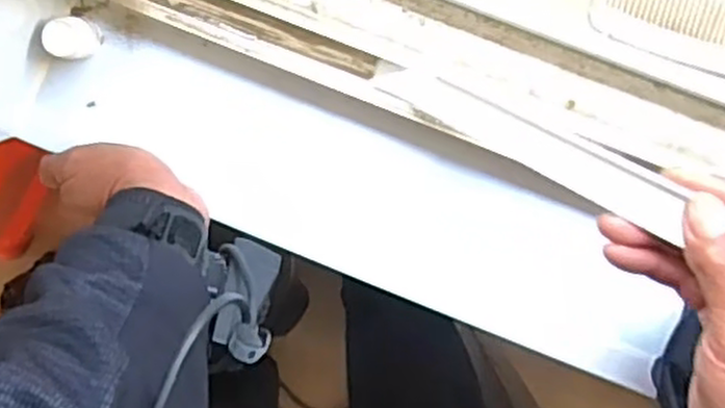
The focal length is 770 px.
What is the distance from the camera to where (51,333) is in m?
0.326

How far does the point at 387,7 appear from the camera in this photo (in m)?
0.492

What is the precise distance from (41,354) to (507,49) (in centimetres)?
33.8

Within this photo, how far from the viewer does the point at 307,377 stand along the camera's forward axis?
49.97 inches

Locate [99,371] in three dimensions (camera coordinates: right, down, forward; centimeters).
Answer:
(-10.9, 6.8, 31.1)

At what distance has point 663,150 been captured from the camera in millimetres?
521

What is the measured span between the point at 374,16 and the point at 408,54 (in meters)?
0.035

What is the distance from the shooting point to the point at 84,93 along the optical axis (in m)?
0.485

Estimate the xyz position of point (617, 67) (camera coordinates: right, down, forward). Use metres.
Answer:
(0.156, -0.089, 0.513)

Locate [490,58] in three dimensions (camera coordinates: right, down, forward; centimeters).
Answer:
(7.8, -9.4, 50.1)

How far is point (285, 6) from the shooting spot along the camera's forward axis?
0.473 metres

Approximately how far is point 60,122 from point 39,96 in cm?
2.4

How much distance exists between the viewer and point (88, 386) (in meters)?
0.304

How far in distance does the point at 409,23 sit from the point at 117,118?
0.205 meters

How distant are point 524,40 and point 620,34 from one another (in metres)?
0.059

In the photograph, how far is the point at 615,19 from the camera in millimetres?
518

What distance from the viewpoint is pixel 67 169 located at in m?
0.475
